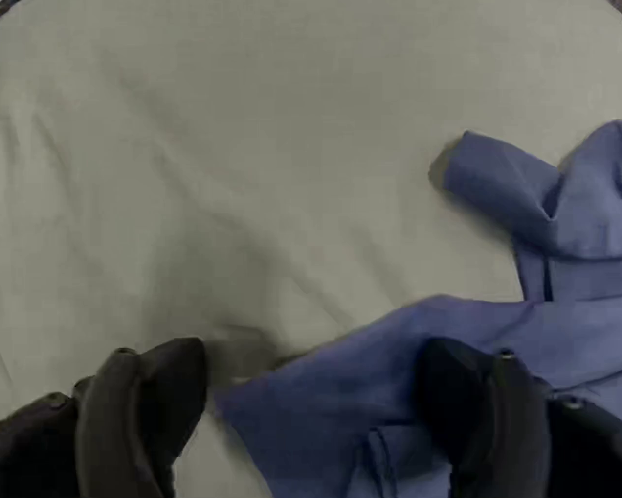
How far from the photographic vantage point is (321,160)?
0.12 meters

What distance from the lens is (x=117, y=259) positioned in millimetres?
105

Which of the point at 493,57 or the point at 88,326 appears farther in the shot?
the point at 493,57

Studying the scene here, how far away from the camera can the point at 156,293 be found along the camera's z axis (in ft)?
0.34

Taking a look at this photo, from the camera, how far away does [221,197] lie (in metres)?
0.11

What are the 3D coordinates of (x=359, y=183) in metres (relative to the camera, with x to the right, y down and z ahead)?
(0.021, -0.028, 0.118)

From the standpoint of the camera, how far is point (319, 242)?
0.11 m

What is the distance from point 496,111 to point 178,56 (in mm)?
201

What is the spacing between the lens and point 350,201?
4.59 inches

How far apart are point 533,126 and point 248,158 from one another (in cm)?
17.7

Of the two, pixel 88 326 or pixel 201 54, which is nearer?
pixel 88 326

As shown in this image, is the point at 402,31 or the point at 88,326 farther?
the point at 402,31

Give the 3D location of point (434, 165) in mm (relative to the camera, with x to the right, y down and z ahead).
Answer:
(60, -39, 122)

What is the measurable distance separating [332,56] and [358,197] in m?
0.09

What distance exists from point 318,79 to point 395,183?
7.0 centimetres

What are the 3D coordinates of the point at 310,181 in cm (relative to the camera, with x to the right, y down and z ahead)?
(0.0, -2.9, 11.6)

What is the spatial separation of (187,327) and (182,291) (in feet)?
0.05

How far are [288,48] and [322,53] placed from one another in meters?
0.02

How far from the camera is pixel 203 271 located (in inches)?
4.24

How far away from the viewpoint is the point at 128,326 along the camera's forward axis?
0.328 feet

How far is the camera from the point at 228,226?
0.11 m
